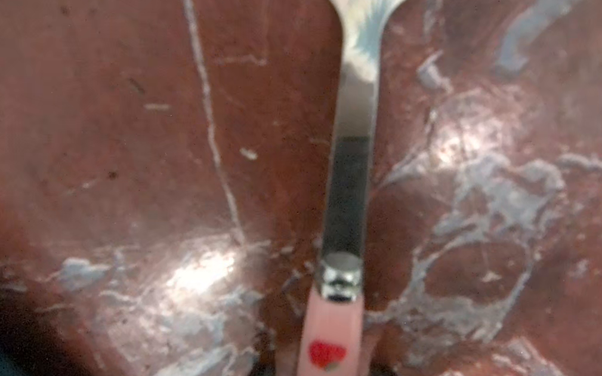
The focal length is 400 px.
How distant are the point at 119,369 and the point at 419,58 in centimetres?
9.2

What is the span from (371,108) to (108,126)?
4.6cm

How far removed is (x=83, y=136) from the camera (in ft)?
0.24

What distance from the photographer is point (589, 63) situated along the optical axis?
0.06m

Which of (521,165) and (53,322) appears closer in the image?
(521,165)

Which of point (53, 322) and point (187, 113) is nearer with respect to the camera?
point (187, 113)

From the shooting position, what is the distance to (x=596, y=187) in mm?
74

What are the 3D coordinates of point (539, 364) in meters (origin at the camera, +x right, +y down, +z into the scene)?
(0.057, 0.039, 0.095)

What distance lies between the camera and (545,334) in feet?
0.30

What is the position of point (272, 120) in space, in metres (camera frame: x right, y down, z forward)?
(-0.005, -0.011, 0.071)

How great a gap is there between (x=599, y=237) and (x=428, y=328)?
0.04 metres

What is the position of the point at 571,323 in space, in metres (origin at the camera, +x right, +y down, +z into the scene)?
(0.061, 0.028, 0.089)

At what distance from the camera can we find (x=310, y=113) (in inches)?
2.75

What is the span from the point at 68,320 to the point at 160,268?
0.03 meters

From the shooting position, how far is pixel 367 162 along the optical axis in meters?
0.07

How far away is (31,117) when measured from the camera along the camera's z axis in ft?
0.24

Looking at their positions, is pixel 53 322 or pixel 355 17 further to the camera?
pixel 53 322

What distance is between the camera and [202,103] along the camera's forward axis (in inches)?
2.75

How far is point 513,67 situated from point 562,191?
2.6 centimetres

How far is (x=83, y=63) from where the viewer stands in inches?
2.66

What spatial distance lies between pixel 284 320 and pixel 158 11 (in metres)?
0.06
